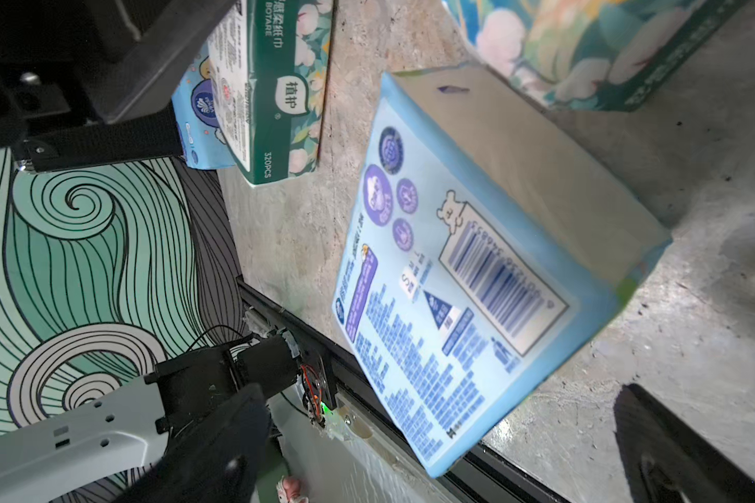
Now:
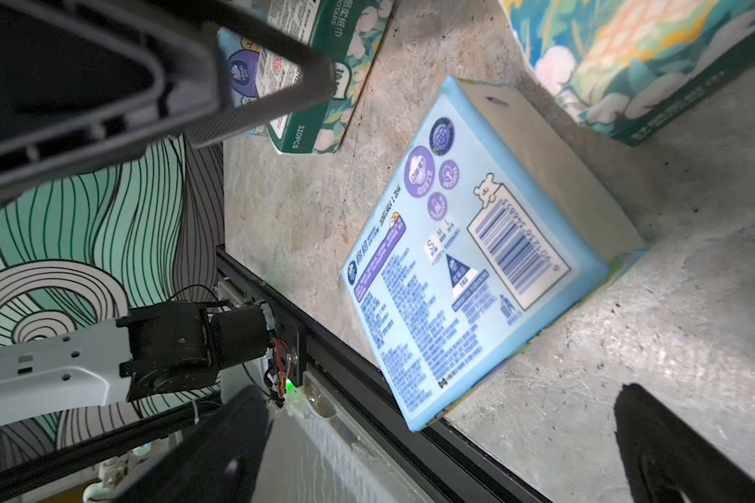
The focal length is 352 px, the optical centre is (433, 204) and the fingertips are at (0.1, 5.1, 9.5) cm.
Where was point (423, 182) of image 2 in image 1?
[383, 207]
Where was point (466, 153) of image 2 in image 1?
[420, 168]
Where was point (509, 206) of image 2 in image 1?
[480, 230]
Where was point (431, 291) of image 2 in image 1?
[418, 333]
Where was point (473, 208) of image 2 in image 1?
[441, 235]
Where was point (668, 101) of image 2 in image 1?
[668, 48]
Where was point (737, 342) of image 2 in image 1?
out of view
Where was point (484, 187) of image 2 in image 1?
[447, 209]
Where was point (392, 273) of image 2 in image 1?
[376, 313]
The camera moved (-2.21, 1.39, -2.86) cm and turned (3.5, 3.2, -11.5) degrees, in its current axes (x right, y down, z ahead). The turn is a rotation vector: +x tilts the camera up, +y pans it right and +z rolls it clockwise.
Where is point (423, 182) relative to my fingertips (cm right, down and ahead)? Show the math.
Match in image 1: (383, 207)
Lens distortion: small
Corrected for the turn = (383, 207) rotated by (-3.5, -3.2, 11.5) degrees = (361, 216)
Parallax in x = 361 - 423 = -62 px
Pixels from centre = 361 - 433 = -72 px
Depth = (focal length * move right - pixels from centre * move ahead) / parallax = (352 * (-2.21) - (-72) * (-2.86)) / (-62) = (-777.92 - 205.92) / (-62) = -983.84 / (-62) = 15.9 cm
Right of the camera = (x - centre x) * depth / focal length = (423 - 433) * 15.9 / 352 = -0.5 cm
Down from the camera = (y - centre y) * depth / focal length = (182 - 204) * 15.9 / 352 = -1.0 cm
Offset = (right, down, depth) - fingertips = (-0.5, -1.0, 15.9) - (0.1, 5.1, 9.5) = (-0.6, -6.1, 6.4) cm
If I closed now, would that point be between the fingertips? no
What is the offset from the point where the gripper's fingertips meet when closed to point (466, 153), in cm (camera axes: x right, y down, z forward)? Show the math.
Match in image 1: (420, 168)
Lens distortion: small
Corrected for the turn = (420, 168) rotated by (-3.5, -3.2, 11.5) degrees = (406, 186)
Parallax in x = 406 - 466 = -60 px
Pixels from centre = 406 - 433 = -27 px
Depth = (focal length * move right - pixels from centre * move ahead) / parallax = (352 * (-2.21) - (-27) * (-2.86)) / (-60) = (-777.92 - 77.22) / (-60) = -855.14 / (-60) = 14.3 cm
Right of the camera: about 1.3 cm
Down from the camera: about -1.9 cm
Offset = (right, down, depth) - fingertips = (1.3, -1.9, 14.3) - (0.1, 5.1, 9.5) = (1.2, -7.0, 4.8) cm
If I closed now, would that point be between the fingertips? no
